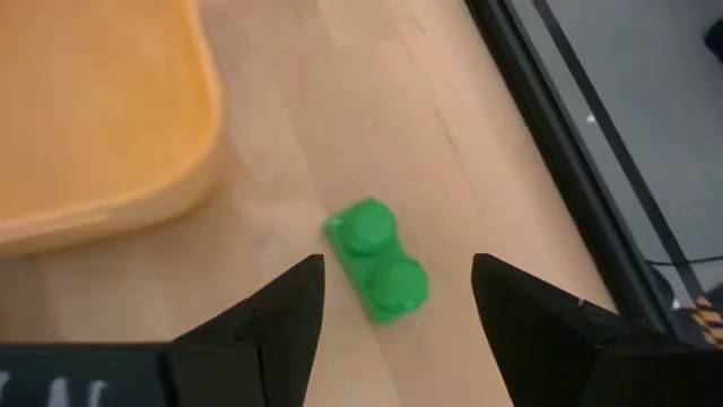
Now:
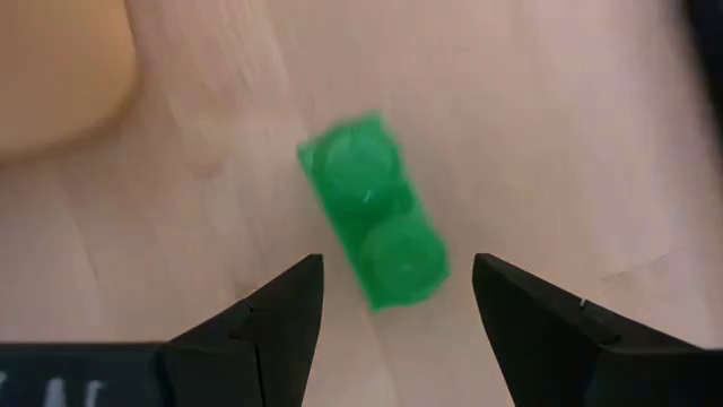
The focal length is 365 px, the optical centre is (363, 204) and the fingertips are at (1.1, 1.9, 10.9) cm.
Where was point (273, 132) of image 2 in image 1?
[302, 214]
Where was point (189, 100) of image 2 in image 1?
[245, 193]
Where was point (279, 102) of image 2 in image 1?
[306, 193]
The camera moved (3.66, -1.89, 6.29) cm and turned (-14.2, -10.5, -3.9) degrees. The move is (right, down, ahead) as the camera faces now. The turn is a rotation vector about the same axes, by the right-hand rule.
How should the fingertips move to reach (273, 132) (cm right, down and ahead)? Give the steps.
In image 1: (302, 214)
Lens distortion: small
Corrected for the turn = (302, 214) rotated by (14.2, 10.5, 3.9) degrees = (372, 121)
Disparity in x = 372 - 273 = 99 px
Pixels from centre = 372 - 363 = 9 px
Depth = (focal length * move right - pixels from centre * move ahead) / disparity = (365 * 3.66 - 9 * 6.29) / 99 = (1335.9 - 56.61) / 99 = 1279.29 / 99 = 12.9 cm
Right of the camera = (x - centre x) * depth / focal length = (273 - 363) * 12.9 / 365 = -3.2 cm
Down from the camera = (y - centre y) * depth / focal length = (132 - 204) * 12.9 / 365 = -2.5 cm
From the fingertips = (right, down, depth) - fingertips = (-3.2, -2.5, 12.9) - (1.1, 1.9, 10.9) = (-4.3, -4.4, 2.0) cm
If I closed now, would that point be between the fingertips? no
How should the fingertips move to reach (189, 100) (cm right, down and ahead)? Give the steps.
In image 1: (245, 193)
Lens distortion: small
Corrected for the turn = (245, 193) rotated by (14.2, 10.5, 3.9) degrees = (317, 96)
Disparity in x = 317 - 189 = 128 px
Pixels from centre = 317 - 363 = -46 px
Depth = (focal length * move right - pixels from centre * move ahead) / disparity = (365 * 3.66 - (-46) * 6.29) / 128 = (1335.9 - (-289.34)) / 128 = 1625.24 / 128 = 12.7 cm
Right of the camera = (x - centre x) * depth / focal length = (189 - 363) * 12.7 / 365 = -6.1 cm
Down from the camera = (y - centre y) * depth / focal length = (100 - 204) * 12.7 / 365 = -3.6 cm
From the fingertips = (right, down, depth) - fingertips = (-6.1, -3.6, 12.7) - (1.1, 1.9, 10.9) = (-7.2, -5.5, 1.8) cm
If I closed now, would that point be between the fingertips? no
